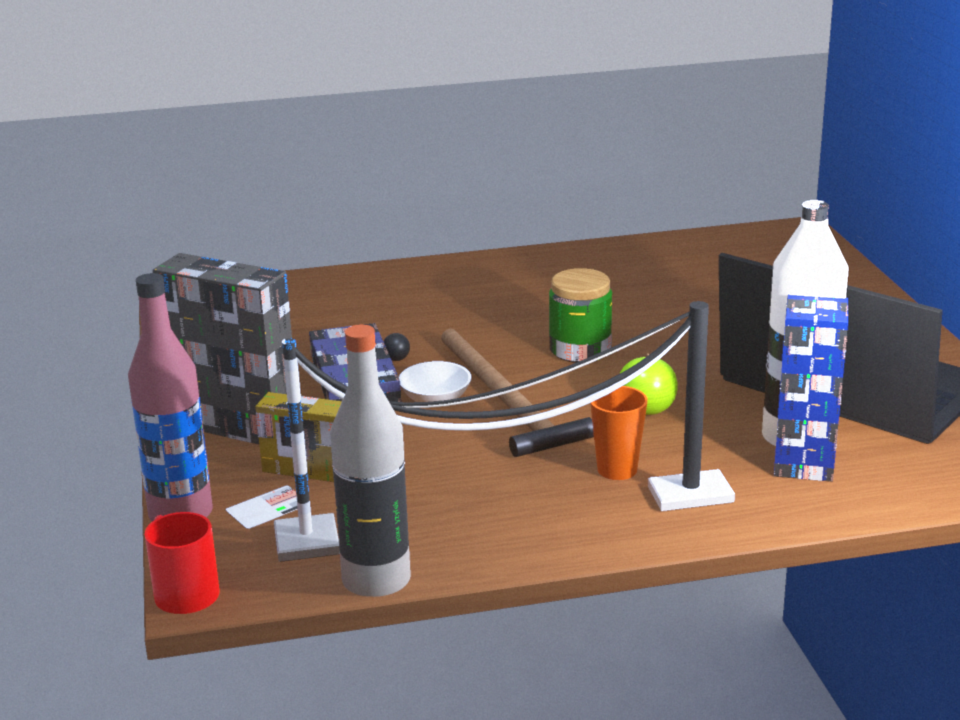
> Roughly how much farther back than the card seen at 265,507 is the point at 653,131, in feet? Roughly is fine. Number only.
13
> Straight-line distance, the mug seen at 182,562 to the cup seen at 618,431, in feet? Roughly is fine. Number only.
2
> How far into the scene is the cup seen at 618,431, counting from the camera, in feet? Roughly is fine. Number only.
6
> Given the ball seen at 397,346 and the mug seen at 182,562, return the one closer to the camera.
mug
